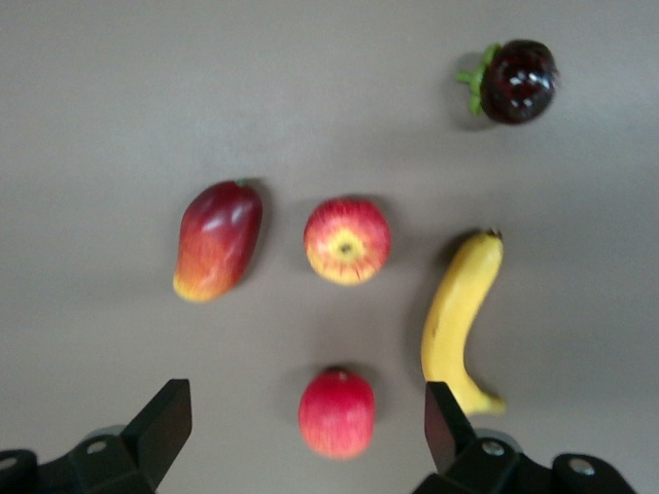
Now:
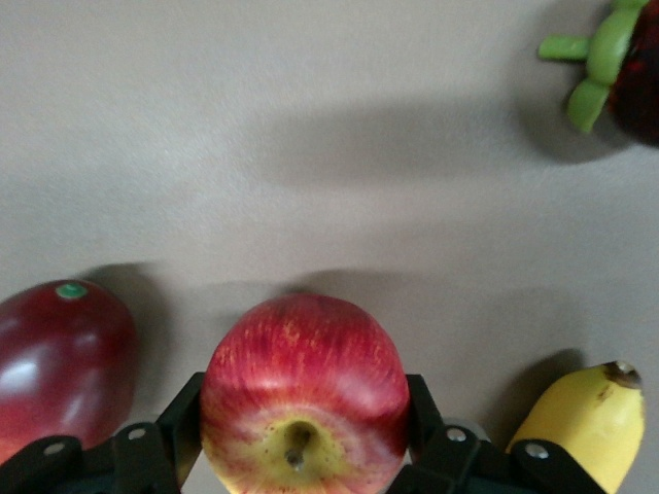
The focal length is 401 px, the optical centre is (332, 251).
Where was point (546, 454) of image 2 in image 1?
on the gripper
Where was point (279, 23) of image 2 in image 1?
[334, 63]
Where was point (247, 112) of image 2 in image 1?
[317, 104]
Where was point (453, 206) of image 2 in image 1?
[415, 151]
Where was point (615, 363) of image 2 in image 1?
[492, 229]
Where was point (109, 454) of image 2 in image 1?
on the gripper
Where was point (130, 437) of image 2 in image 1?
on the gripper
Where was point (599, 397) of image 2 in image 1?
[481, 242]
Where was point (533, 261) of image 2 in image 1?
[455, 180]
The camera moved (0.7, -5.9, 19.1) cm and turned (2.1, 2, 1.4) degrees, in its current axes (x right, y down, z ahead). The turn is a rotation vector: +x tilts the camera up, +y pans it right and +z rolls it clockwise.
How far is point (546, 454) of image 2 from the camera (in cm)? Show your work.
Same point in image 1: it moves with the camera, so can't triangulate
Depth by eye ≈ 9.9 cm
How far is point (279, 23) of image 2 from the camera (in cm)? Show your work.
Same point in image 1: (334, 63)
Lens distortion: small
Corrected for the turn = (334, 63) rotated by (-2.1, -2, -1.4) degrees = (316, 81)
Parallax in y = 81 - 23 = 58 px
Pixels from centre = 81 - 251 = -170 px
Depth = (focal length * move down - pixels from centre * move ahead) / parallax = (401 * (-5.9) - (-170) * 19.1) / 58 = (-2365.9 - (-3247)) / 58 = 881.1 / 58 = 15.2 cm
